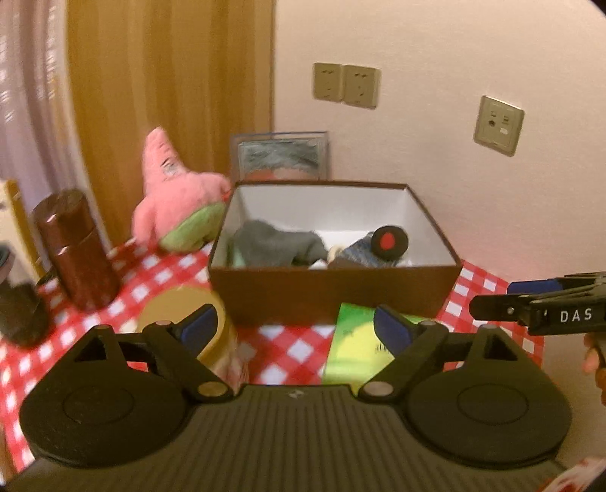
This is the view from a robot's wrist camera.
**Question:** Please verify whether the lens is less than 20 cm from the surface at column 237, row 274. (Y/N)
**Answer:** N

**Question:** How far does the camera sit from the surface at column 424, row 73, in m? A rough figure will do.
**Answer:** about 0.43 m

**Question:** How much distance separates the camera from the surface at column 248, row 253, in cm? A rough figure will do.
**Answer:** about 42 cm

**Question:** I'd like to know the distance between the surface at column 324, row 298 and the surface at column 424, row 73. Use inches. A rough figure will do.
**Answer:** about 18 in

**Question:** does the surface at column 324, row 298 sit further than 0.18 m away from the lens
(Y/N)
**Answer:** Y

